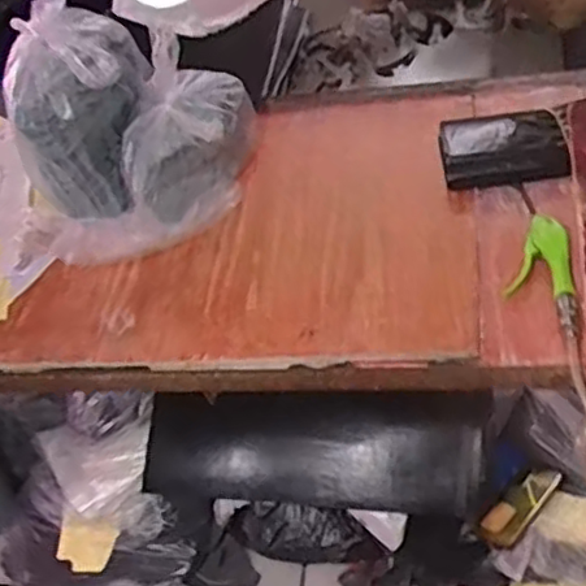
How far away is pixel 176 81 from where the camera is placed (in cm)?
110.6

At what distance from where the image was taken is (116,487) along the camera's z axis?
1350 millimetres

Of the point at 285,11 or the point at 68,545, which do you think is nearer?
the point at 68,545

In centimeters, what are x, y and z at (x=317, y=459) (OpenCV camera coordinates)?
(4.1, 27.4, 134.6)

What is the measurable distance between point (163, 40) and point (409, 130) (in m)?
0.345

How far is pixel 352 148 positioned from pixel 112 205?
33.8cm

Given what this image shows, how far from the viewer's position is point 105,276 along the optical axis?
1.065m

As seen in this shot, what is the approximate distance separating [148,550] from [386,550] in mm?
391

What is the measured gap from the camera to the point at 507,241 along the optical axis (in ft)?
3.158

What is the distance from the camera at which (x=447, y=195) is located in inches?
40.48

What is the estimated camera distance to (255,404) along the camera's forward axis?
1328mm

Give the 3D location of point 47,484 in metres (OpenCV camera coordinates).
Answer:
(-0.422, 0.329, 1.422)

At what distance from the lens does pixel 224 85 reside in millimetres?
1081

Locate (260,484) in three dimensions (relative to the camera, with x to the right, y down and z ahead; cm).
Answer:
(-5.3, 31.4, 134.9)

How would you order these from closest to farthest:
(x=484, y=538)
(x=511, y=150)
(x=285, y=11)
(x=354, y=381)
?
(x=354, y=381) → (x=511, y=150) → (x=484, y=538) → (x=285, y=11)

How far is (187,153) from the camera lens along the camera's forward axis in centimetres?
105.3

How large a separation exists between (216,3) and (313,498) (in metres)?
0.830

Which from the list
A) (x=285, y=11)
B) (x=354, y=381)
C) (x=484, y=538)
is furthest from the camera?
(x=285, y=11)

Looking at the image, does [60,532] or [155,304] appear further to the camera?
[60,532]

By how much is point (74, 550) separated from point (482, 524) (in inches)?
26.43

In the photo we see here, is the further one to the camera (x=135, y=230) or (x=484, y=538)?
(x=484, y=538)

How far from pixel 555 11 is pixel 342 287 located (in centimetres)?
153.2

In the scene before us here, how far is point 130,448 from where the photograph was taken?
4.492 feet
